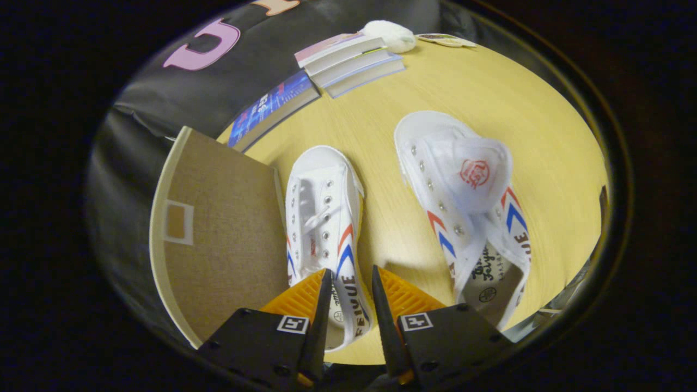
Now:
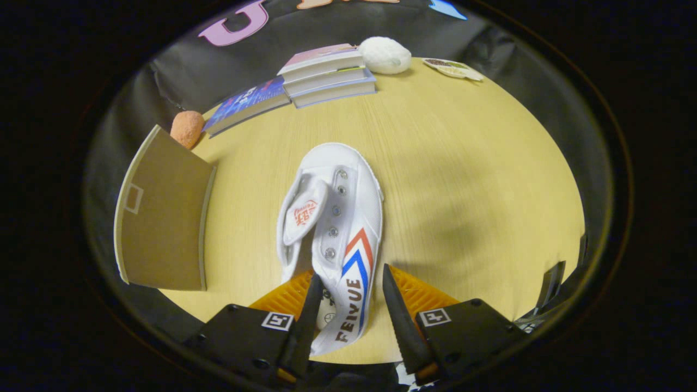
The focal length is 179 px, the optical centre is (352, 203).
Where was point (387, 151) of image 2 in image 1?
[459, 116]
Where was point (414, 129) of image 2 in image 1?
[466, 94]
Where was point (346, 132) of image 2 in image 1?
[409, 106]
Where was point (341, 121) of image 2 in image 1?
[395, 97]
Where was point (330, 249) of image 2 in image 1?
moved
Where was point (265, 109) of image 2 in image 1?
[294, 108]
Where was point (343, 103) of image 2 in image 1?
[383, 83]
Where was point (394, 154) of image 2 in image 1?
[467, 118]
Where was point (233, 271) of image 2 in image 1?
hidden
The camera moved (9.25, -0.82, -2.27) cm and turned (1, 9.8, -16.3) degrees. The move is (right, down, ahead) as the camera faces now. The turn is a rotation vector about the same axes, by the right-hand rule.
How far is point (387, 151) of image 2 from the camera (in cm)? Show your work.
In image 1: (459, 116)
Lens distortion: too large to triangulate
Depth by eye ~ 22.5 cm
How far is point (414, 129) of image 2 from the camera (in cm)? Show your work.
In image 1: (466, 94)
Lens distortion: too large to triangulate
Depth by eye ~ 23.6 cm
